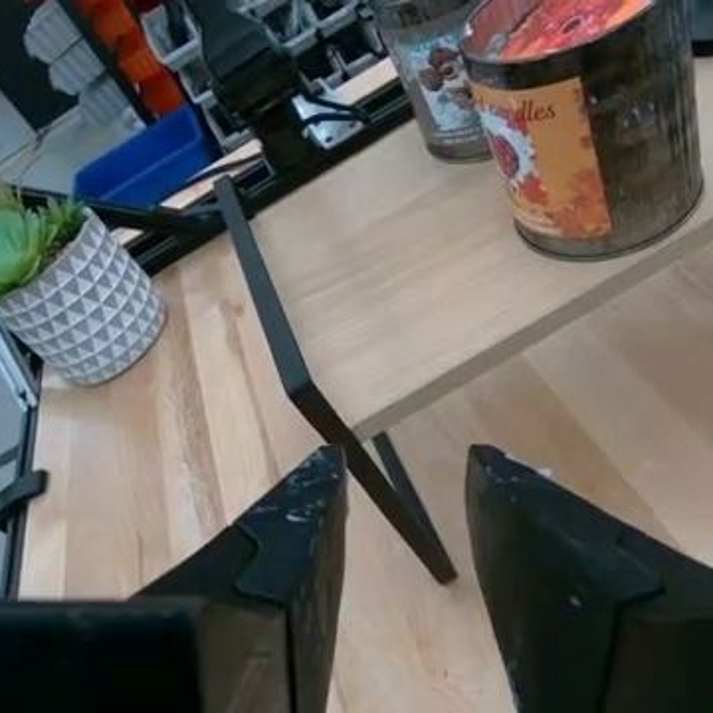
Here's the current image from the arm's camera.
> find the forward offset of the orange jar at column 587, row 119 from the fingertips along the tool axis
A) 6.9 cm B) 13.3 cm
B) 13.3 cm
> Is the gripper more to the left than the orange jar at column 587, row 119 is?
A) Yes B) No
A) Yes
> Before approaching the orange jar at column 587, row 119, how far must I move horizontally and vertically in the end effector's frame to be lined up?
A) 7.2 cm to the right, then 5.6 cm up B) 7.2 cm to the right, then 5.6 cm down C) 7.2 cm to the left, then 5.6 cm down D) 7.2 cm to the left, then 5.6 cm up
A) 7.2 cm to the right, then 5.6 cm up
